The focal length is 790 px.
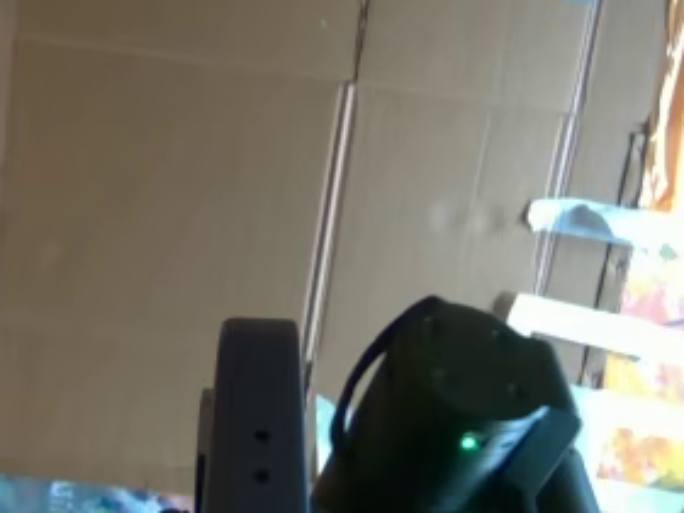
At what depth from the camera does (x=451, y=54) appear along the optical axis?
42.48 inches

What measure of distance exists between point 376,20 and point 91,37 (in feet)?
1.21

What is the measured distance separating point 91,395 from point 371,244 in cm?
43.4

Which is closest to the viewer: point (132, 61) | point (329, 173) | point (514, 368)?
point (514, 368)

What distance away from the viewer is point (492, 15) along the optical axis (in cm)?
108.3

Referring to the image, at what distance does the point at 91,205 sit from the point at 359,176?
1.172ft

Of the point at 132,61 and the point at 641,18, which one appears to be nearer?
the point at 132,61

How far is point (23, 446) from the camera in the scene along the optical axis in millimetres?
1030

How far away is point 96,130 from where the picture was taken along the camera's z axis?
0.99 metres

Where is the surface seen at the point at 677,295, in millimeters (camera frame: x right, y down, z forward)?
(469, 56, 1202)

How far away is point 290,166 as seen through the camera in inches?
41.51

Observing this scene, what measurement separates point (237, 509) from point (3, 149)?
38.83 inches

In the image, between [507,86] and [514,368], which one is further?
[507,86]

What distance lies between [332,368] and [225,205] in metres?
0.27

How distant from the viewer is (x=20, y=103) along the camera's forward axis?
3.166 ft

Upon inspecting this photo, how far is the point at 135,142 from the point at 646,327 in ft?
2.51

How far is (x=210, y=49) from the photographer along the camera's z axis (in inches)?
39.79

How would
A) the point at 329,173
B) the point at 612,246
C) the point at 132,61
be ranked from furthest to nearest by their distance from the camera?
the point at 612,246 > the point at 329,173 > the point at 132,61

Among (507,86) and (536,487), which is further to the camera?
(507,86)

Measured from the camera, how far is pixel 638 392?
47.98 inches

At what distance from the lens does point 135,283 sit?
3.381ft

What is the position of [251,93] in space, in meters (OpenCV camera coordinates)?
(-0.120, -0.212, 1.030)

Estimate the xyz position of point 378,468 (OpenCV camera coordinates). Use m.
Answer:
(0.013, 0.080, 0.302)
